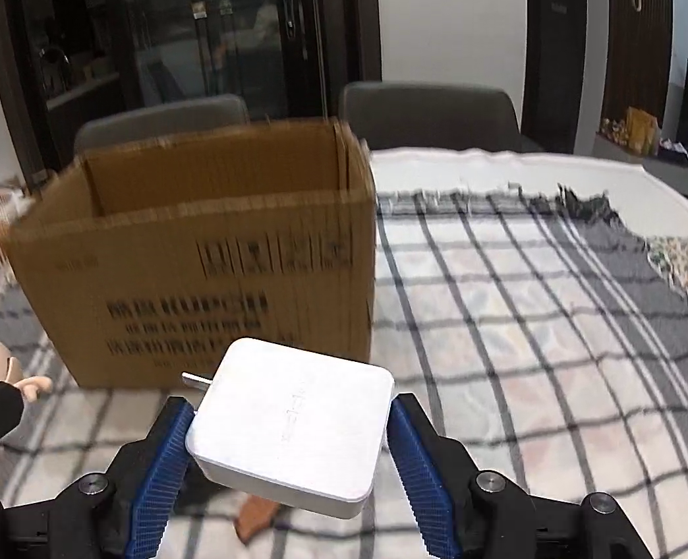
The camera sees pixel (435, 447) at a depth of 9 centimetres.
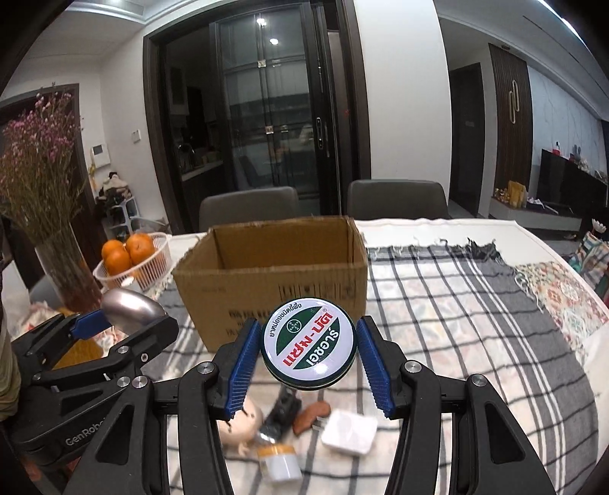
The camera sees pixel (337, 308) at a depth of 12 centimetres.
